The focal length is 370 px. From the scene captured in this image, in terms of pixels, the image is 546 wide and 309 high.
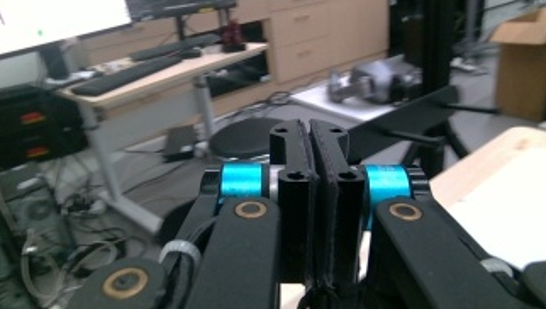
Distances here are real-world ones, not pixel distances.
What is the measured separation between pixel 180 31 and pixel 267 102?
3.708 ft

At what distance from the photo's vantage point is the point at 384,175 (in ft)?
0.281

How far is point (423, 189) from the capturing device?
0.275 ft

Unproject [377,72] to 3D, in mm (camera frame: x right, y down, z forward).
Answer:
(682, -540, 2387)

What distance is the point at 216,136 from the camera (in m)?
1.311

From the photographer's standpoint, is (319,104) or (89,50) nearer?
(89,50)

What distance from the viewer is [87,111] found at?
1.485 metres

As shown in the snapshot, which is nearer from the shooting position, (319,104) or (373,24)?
(319,104)

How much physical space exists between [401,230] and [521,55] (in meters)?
2.282

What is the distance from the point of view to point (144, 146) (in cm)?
240.3

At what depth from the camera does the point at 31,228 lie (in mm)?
1337

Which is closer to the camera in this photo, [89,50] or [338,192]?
[338,192]

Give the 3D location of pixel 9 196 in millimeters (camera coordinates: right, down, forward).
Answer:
(-932, 146, 1293)

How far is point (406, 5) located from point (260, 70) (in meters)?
1.784

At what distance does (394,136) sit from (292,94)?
270.1 centimetres

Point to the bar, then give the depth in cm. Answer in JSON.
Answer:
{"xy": [409, 114], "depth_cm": 25.2}

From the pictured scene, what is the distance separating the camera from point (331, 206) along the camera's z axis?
0.082 m

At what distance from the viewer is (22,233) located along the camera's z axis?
4.345 feet
